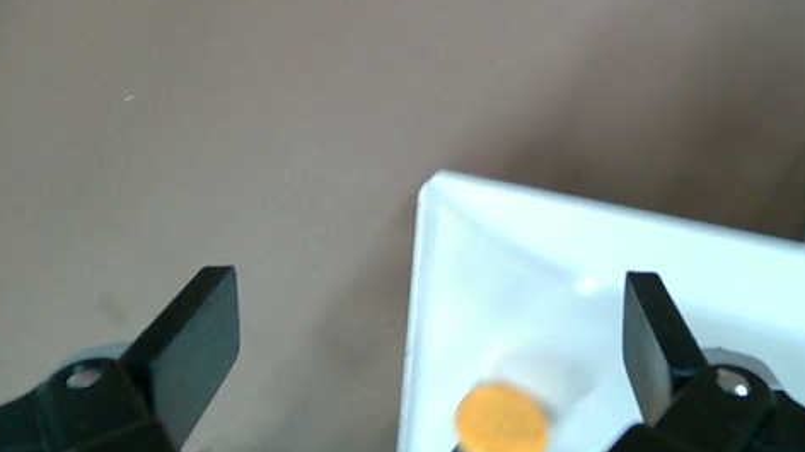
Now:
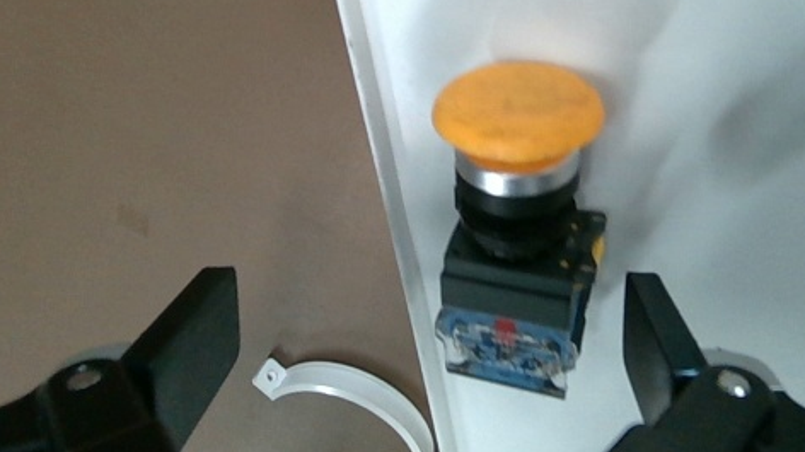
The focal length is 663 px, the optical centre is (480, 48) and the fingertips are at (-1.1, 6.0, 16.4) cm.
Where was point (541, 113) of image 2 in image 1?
[517, 441]
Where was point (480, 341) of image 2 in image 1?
out of view
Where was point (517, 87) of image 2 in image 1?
[506, 413]
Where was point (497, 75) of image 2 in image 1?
[495, 399]
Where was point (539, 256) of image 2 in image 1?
out of view
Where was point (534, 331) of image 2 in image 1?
out of view
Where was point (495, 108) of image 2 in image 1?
[493, 427]
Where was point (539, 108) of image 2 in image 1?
[516, 436]
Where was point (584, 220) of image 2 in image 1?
out of view
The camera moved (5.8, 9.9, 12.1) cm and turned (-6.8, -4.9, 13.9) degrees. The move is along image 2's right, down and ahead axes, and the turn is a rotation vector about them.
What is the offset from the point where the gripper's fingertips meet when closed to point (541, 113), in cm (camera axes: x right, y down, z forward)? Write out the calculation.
Same point in image 1: (517, 441)
Lens distortion: small
Corrected for the turn = (517, 441) rotated by (6.8, 4.9, -13.9) degrees = (650, 321)
Shift in y = 321 - 113 = 208 px
Pixels from centre = 321 - 48 = 273 px
Depth = (focal length * move down - pixels from centre * move ahead) / shift = (663 * 9.9 - 273 * 12.1) / 208 = (6563.7 - 3303.3) / 208 = 3260.4 / 208 = 15.7 cm
Right of the camera = (x - centre x) * depth / focal length = (541 - 480) * 15.7 / 663 = 1.4 cm
Down from the camera = (y - centre y) * depth / focal length = (113 - 48) * 15.7 / 663 = 1.5 cm
Offset = (right, down, depth) - fingertips = (1.4, 1.5, 15.7) - (-1.1, 6.0, 16.4) = (2.5, -4.5, -0.7) cm
Between the fingers? no
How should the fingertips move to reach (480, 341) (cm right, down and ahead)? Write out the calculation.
Same point in image 1: out of view, so can't triangulate
Depth: about 17.0 cm
Right of the camera = (x - centre x) * depth / focal length = (480 - 480) * 17.0 / 663 = 0.0 cm
Down from the camera = (y - centre y) * depth / focal length = (341 - 48) * 17.0 / 663 = 7.5 cm
Offset = (right, down, depth) - fingertips = (0.0, 7.5, 17.0) - (-1.1, 6.0, 16.4) = (1.1, 1.5, 0.6) cm
Between the fingers? maybe
